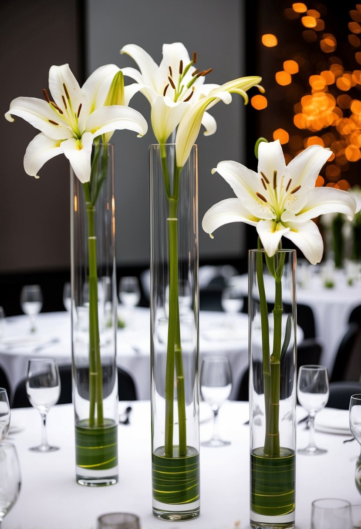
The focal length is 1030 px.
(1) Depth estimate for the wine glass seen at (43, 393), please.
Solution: About 2.08 meters.
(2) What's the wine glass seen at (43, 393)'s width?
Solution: About 0.07 meters.
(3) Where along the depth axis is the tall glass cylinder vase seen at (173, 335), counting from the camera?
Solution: About 1.76 meters.
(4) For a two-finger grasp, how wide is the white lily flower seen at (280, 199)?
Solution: About 0.19 meters.
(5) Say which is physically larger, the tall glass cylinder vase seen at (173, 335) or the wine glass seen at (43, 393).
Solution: The tall glass cylinder vase.
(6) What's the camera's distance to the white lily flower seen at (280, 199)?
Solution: About 1.67 meters.
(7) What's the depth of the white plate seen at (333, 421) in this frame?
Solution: About 2.24 meters.
